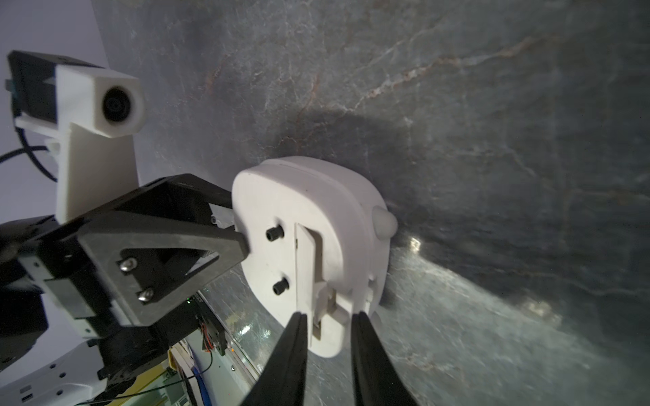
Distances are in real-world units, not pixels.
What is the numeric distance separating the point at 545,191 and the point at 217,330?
0.464 meters

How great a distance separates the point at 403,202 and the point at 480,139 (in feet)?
0.127

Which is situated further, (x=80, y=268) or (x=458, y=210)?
(x=80, y=268)

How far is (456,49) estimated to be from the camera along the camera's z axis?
3.13 inches

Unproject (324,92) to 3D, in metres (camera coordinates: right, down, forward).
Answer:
(-0.001, -0.052, 0.121)

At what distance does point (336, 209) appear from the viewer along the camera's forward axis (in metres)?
0.095

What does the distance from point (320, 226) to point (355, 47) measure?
0.077m

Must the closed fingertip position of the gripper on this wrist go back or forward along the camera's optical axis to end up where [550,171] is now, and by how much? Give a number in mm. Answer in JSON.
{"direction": "back", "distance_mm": 23}

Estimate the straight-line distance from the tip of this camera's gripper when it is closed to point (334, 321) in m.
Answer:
0.006

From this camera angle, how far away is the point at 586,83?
0.063 meters

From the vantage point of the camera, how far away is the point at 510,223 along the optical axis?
0.082 meters

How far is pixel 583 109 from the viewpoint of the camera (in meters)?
0.064

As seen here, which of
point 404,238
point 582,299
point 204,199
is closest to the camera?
point 582,299

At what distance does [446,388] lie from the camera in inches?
4.71

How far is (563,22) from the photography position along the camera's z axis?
0.205 ft

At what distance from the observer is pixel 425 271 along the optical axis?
11.0 cm

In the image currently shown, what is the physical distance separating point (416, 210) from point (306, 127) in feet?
0.250

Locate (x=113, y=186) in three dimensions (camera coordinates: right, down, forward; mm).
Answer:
(-134, -6, 142)

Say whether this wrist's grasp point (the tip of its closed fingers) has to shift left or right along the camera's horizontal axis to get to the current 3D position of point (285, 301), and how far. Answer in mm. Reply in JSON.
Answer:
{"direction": "left", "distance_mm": 23}

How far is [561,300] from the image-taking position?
0.079 meters

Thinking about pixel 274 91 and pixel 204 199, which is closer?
pixel 274 91

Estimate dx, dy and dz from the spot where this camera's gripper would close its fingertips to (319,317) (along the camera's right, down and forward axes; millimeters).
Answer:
(-4, 1, 9)

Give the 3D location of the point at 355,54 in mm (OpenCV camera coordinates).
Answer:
(13, -61, 104)

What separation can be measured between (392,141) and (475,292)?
70 mm

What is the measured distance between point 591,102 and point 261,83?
6.08 inches

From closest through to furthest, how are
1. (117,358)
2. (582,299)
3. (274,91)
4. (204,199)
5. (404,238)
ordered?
(582,299)
(404,238)
(274,91)
(204,199)
(117,358)

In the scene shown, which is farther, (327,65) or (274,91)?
(274,91)
